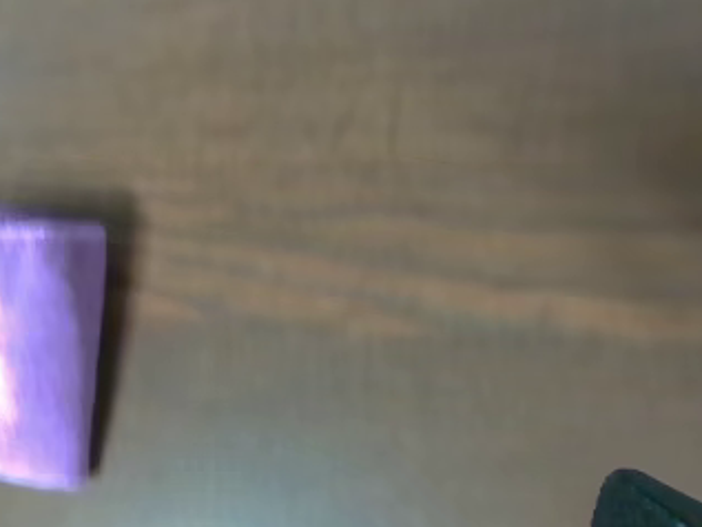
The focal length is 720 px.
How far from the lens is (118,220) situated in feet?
1.14

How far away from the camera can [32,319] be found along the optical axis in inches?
11.69

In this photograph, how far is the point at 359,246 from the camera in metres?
0.32

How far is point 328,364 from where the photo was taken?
0.31 meters

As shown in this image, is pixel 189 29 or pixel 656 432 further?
pixel 189 29

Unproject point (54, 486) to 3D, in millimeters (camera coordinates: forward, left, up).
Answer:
(308, 134, -101)

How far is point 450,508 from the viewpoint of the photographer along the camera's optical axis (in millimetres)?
284

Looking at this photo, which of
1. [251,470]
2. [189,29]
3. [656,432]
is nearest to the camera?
[656,432]

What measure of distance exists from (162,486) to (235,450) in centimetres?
3.8

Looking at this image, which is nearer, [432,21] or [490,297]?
[490,297]

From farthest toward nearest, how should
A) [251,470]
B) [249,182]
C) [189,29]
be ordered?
[189,29]
[249,182]
[251,470]

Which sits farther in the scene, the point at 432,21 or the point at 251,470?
the point at 432,21

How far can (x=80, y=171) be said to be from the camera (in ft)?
1.18

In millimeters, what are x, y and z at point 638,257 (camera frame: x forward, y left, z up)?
(295, -108, 2)

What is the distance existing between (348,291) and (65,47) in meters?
0.22

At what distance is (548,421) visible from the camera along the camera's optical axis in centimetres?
28.6

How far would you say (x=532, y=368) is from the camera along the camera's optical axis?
29.2cm

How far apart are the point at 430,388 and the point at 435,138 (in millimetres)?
109

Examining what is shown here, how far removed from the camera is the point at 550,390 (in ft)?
0.95

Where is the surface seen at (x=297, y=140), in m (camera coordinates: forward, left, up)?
(0.339, 0.026, 0.058)

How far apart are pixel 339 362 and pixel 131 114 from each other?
0.563ft

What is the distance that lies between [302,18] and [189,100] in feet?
0.23
